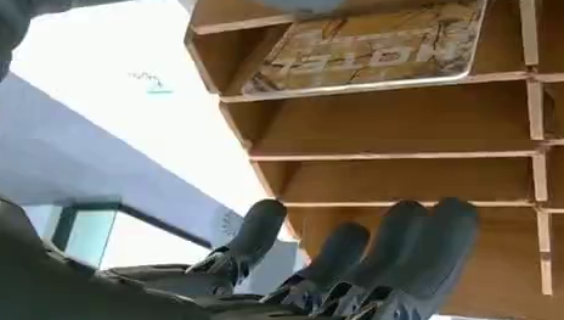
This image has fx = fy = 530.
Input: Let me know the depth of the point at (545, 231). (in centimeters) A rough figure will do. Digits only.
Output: 17
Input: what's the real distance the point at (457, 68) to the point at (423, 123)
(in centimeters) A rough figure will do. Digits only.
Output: 7
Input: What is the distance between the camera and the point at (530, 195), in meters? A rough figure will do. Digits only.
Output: 0.16
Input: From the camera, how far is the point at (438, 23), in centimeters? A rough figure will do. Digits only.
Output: 12
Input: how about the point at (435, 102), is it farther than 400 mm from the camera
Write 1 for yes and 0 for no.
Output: 0
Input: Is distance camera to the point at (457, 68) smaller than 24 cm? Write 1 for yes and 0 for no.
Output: 1
